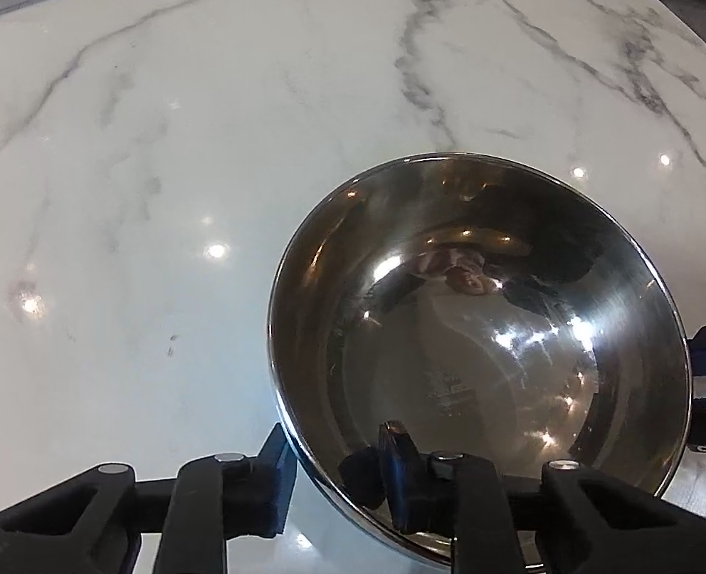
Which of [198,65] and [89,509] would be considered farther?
[198,65]

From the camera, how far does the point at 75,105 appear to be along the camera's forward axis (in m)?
0.261

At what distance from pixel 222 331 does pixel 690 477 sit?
0.714 ft

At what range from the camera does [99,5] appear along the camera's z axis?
1.048ft

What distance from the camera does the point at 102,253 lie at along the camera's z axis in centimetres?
21.5

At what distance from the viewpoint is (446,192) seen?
174mm

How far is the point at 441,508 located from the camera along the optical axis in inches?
3.78

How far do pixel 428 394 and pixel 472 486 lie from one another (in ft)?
0.259

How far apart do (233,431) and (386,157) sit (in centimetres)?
15.5

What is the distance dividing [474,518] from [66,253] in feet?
0.675

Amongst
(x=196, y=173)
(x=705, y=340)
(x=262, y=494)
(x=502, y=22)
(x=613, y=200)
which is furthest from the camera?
(x=502, y=22)

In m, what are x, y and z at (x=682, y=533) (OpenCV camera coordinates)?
(0.049, 0.036, 0.061)

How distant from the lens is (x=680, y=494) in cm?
19.1

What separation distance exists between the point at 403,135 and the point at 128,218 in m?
0.147

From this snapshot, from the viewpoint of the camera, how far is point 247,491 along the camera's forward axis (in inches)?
3.95

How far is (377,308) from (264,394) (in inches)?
2.22

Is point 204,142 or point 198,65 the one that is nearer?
point 204,142

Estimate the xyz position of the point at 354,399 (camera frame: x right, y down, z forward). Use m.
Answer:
(0.000, 0.035, 0.161)

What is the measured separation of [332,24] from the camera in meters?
0.325

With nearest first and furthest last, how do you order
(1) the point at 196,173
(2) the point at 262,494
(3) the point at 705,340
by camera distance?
(2) the point at 262,494 < (3) the point at 705,340 < (1) the point at 196,173

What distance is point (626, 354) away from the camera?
16.2 cm

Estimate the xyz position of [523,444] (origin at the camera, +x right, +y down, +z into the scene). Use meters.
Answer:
(0.058, 0.052, 0.167)

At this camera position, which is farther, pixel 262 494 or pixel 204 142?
pixel 204 142
